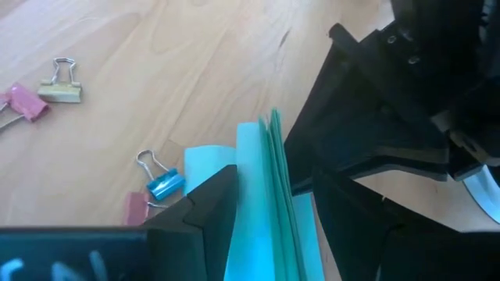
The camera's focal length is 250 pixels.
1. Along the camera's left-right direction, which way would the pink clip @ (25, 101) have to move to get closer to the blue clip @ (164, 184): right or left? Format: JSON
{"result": "right"}
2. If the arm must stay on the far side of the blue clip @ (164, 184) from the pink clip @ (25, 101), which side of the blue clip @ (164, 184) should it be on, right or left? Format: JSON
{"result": "right"}
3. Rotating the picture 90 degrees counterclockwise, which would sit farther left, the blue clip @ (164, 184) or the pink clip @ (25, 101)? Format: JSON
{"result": "the pink clip"}
